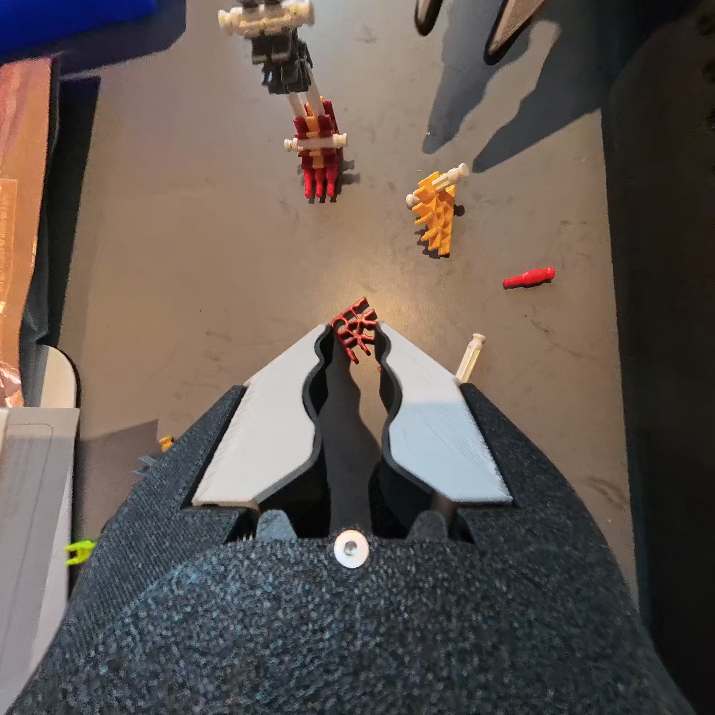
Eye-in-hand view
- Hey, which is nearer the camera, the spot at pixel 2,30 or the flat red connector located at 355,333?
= flat red connector located at 355,333
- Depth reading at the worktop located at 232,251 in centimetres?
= 17.5
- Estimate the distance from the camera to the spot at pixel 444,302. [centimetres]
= 15.2
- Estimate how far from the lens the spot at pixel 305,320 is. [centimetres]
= 16.4
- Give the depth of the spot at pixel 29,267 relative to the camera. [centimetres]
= 17.4
